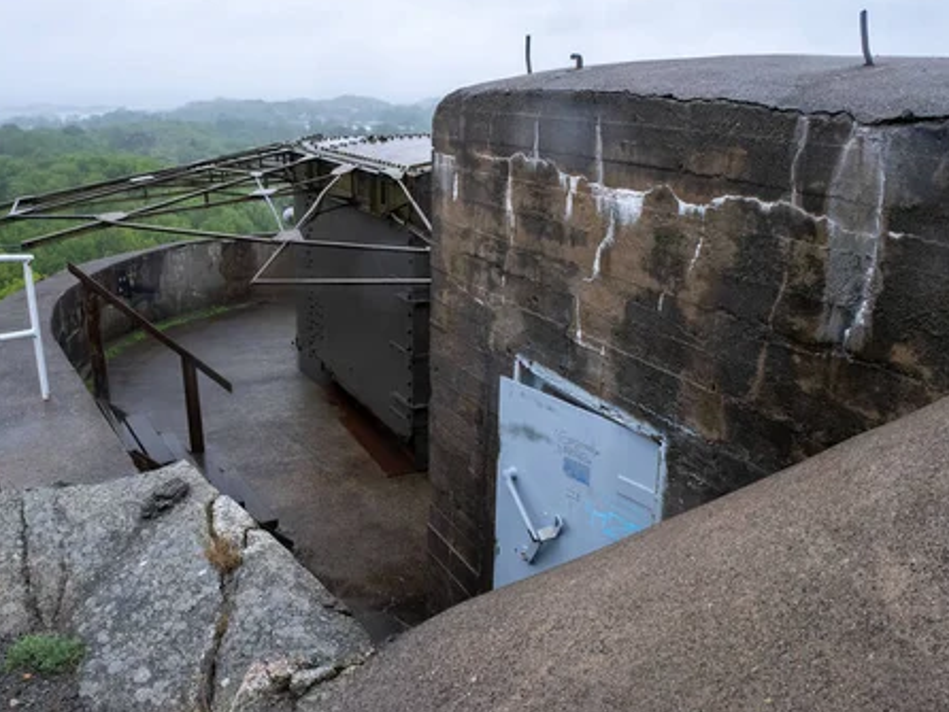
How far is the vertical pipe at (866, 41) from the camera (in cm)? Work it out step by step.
Endpoints: (862, 9), (868, 66)
True span ≈ 19.8 cm
Span in the image = √((868 − 862)² + (66 − 9)²) = 57 px
Focal length ≈ 850 px
Distance = focal length × true span / span in the image = 850 × 19.8 / 57 = 295.3 cm
